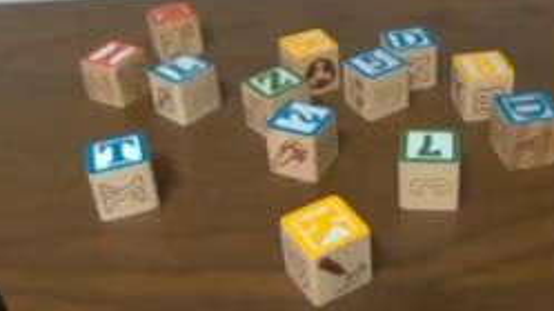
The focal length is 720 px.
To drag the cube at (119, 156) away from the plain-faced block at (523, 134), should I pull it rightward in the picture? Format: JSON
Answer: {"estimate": "no"}
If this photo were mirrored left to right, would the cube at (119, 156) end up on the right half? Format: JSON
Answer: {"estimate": "yes"}
